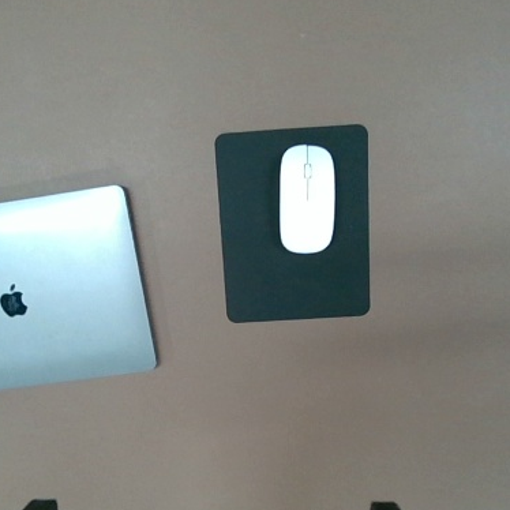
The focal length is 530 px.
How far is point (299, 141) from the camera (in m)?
0.567
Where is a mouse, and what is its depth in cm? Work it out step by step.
Pixel: (307, 165)
Edge pixels: (307, 145), (307, 252)
Size in pixels = 252 - 145 = 107 px
Actual size ≈ 11.2 cm
Distance from the camera = focal length × actual size / size in pixels = 530 × 11.2 / 107 = 55.5 cm
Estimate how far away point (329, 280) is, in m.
0.602
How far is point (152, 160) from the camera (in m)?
0.575
